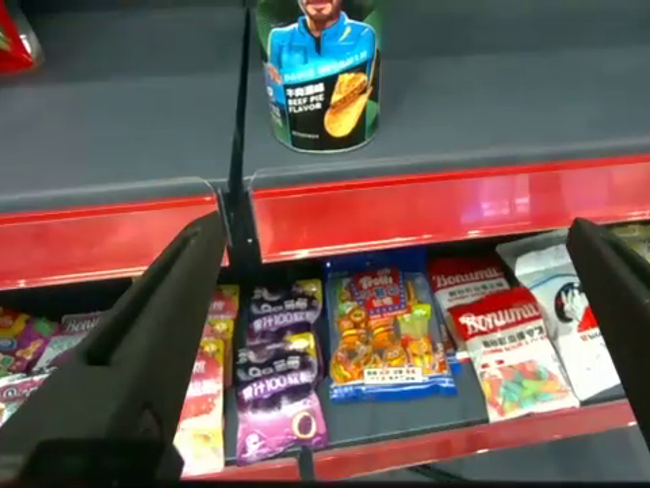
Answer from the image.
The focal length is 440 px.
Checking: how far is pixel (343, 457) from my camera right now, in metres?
0.528

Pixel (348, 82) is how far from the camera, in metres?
0.218

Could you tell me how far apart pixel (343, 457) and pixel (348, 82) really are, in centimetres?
45.8

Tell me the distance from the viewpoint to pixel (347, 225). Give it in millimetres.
234

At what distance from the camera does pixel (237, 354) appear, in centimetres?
58.8

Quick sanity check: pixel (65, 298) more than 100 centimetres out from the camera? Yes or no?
No

